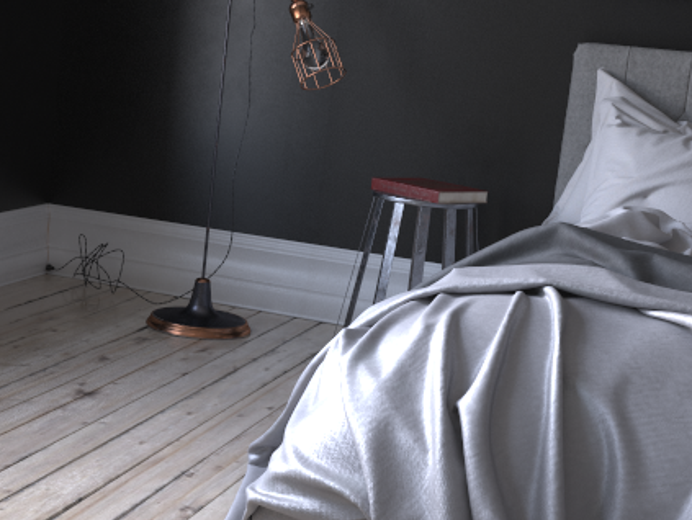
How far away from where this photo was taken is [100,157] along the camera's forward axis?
660 cm

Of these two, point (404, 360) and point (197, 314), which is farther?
point (197, 314)

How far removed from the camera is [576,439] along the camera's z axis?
10.9ft

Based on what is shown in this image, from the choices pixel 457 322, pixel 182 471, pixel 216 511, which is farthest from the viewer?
pixel 182 471

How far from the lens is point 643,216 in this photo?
14.7ft

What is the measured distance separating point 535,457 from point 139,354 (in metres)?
2.42

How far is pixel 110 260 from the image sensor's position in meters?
6.62

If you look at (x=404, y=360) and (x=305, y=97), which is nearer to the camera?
(x=404, y=360)

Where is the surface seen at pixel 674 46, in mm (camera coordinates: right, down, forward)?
(1266, -831, 5863)

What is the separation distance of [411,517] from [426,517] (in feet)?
0.11

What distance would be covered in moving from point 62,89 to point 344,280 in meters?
1.59

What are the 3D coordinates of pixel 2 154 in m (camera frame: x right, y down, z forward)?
(-1.50, -0.46, 6.22)

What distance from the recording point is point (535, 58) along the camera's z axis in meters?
6.01

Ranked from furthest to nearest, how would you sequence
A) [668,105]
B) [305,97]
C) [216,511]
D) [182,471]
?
[305,97] → [668,105] → [182,471] → [216,511]

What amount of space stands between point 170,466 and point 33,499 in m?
0.52

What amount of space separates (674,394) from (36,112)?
153 inches

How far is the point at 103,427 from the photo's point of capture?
14.5 ft

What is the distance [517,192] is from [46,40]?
7.21ft

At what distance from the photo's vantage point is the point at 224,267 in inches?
255

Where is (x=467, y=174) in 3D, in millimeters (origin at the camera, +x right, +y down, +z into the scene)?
(495, -357, 6146)

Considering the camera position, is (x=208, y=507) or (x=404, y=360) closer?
(x=404, y=360)

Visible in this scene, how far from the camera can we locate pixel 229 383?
16.9ft

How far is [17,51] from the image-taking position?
6207 millimetres
